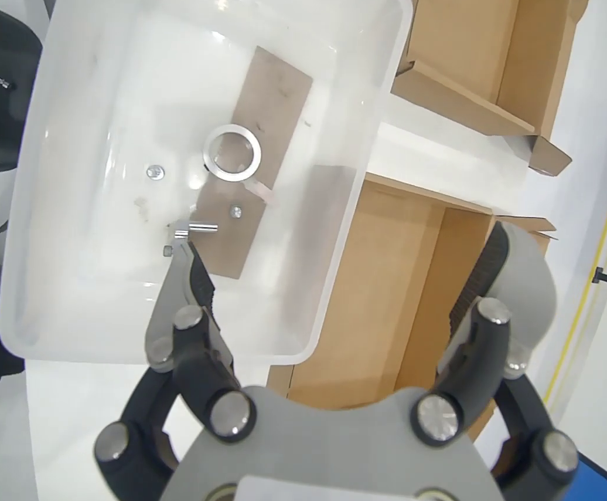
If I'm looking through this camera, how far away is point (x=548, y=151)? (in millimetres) Seen from the camera, point (x=548, y=151) lies at a depth of 344 millimetres.
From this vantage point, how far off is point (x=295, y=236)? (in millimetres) In camera coordinates, point (x=295, y=236) has a depth of 301 millimetres.
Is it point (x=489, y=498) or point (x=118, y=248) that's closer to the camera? Of point (x=489, y=498) and point (x=118, y=248), the camera is closer to point (x=489, y=498).
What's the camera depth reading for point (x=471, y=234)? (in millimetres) Point (x=471, y=234) has a depth from the camera of 337 millimetres.
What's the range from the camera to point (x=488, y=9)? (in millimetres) Measured from the camera, point (x=488, y=9) is 304 millimetres away.
